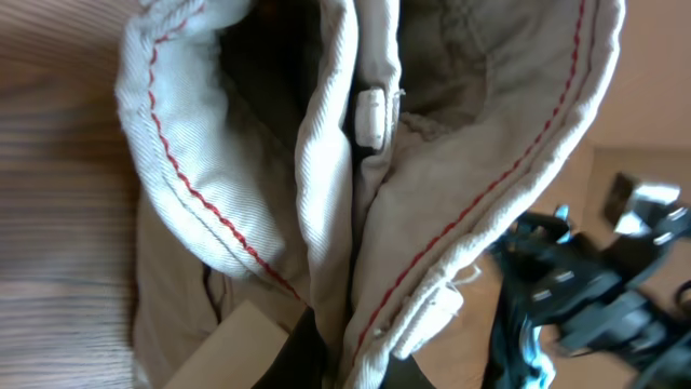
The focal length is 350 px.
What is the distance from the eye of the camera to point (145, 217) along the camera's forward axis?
0.24m

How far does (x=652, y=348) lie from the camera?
0.26m

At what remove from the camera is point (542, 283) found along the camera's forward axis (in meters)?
0.26

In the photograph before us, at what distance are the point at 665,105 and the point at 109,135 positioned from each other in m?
0.85

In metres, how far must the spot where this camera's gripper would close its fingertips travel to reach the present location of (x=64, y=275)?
0.22

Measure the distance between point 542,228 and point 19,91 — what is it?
37.8 centimetres

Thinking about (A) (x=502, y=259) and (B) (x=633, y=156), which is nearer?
(A) (x=502, y=259)

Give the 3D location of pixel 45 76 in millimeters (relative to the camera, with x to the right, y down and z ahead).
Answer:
(-176, -70, 203)

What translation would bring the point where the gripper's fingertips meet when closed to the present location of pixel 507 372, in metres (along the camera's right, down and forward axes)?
(0.292, 0.286, 0.533)

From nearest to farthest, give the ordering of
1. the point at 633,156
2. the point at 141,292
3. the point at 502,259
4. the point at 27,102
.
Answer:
the point at 27,102 → the point at 141,292 → the point at 502,259 → the point at 633,156

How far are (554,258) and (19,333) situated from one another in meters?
0.35

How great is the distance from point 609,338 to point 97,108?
1.290 ft

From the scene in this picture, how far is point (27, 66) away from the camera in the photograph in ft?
0.65

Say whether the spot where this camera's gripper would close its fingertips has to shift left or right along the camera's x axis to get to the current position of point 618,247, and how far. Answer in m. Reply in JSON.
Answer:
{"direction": "right", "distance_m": 0.206}

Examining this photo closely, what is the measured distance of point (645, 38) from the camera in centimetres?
46.2

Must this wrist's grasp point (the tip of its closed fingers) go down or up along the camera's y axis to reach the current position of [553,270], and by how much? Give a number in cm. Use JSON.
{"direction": "down", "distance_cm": 2.1}

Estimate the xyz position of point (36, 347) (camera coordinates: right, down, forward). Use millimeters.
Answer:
(-191, 94, 214)

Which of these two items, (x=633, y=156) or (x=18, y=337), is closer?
(x=18, y=337)

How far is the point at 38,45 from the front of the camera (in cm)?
19.9

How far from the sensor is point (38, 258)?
0.688 feet

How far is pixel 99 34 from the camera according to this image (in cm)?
21.7

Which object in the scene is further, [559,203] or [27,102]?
[559,203]

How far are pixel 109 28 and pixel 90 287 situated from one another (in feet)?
0.55

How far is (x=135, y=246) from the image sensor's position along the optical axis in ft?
0.80

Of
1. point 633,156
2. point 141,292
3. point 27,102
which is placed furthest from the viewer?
point 633,156

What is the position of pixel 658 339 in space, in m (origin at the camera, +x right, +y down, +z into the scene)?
(0.228, 0.106, 0.255)

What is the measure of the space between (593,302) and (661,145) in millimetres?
832
